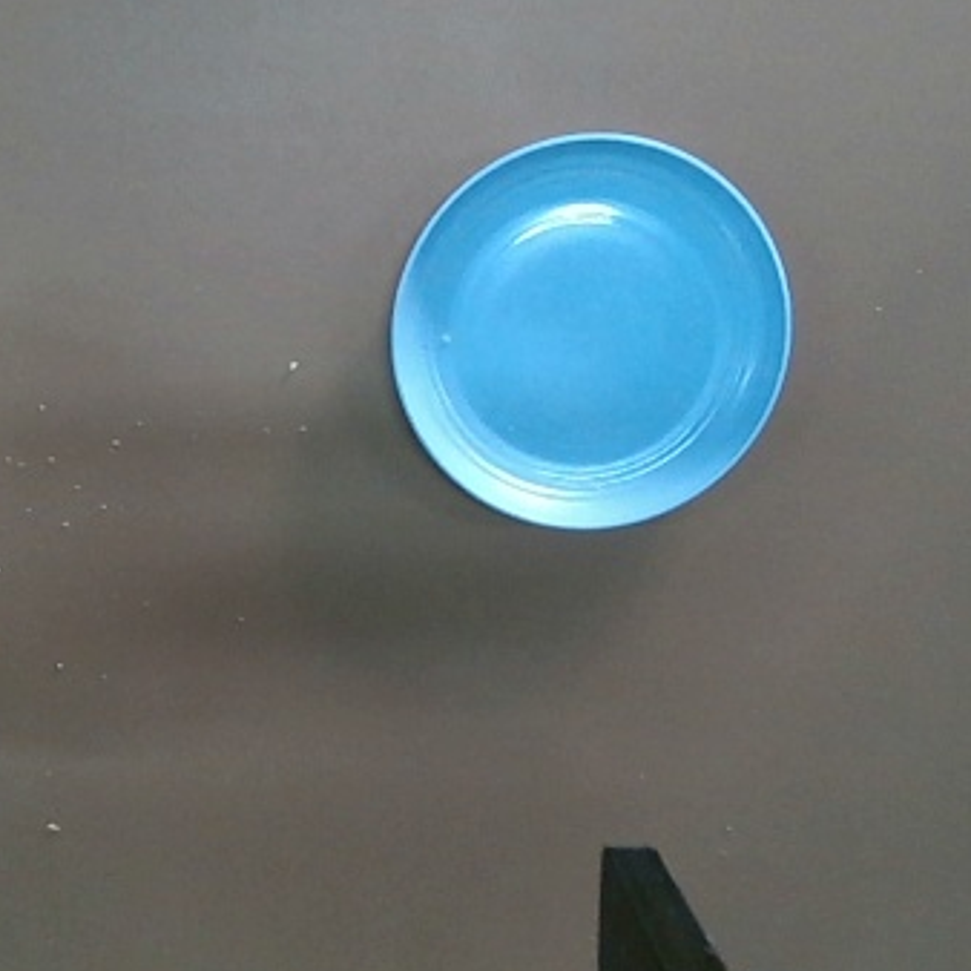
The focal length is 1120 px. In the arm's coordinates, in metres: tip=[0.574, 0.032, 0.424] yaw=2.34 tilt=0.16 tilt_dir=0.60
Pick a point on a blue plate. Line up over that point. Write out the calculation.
Blue plate: at (596, 291)
Spot straight below the gripper: (347, 361)
Error right in the picture ~ 0.127 m
Error up in the picture ~ 0.035 m
Picture right, in the arm's axes = (cos(yaw), sin(yaw)) = (cos(2.34), sin(2.34)) = (-0.696, 0.718)
Picture up, in the arm's axes = (-sin(yaw), cos(yaw)) = (-0.718, -0.696)
Move = error right * picture right + error up * picture up = 0.127 * (-0.696, 0.718) + 0.035 * (-0.718, -0.696) = (-0.114, 0.067) m
New position = tip + move = (0.574, 0.032) + (-0.114, 0.067) = (0.460, 0.099) m
Length of the move = sqrt((-0.114)**2 + 0.067**2) = 0.132 m
Lined up before the move (within 0.02 m)? 0.132 >= 0.02, so no
